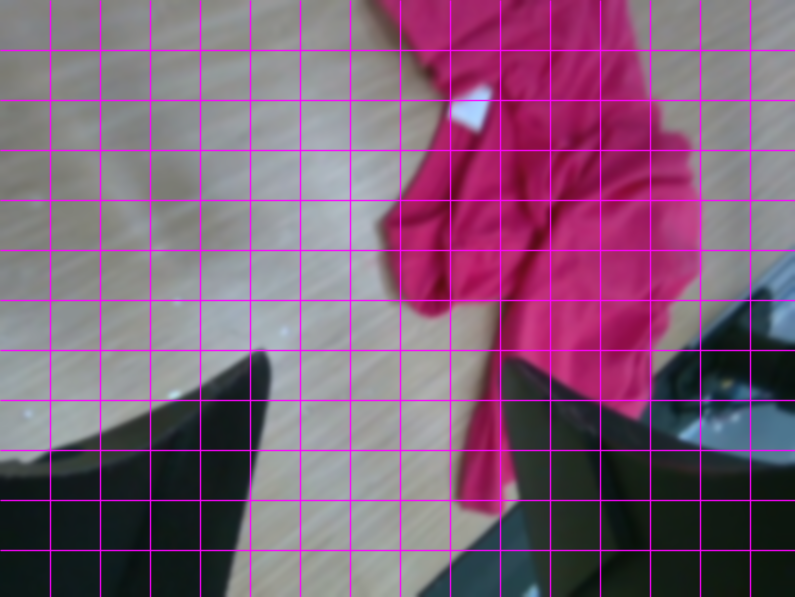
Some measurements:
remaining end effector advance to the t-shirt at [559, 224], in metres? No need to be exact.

0.17m

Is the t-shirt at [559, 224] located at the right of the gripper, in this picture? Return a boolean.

true

